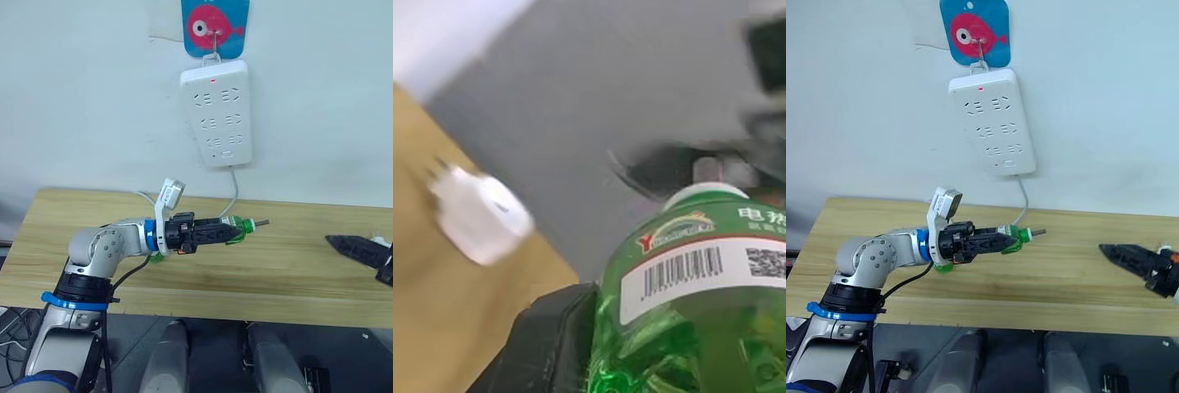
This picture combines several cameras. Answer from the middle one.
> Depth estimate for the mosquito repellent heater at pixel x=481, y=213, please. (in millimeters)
463 mm
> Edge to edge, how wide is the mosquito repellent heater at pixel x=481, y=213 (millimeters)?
86 mm
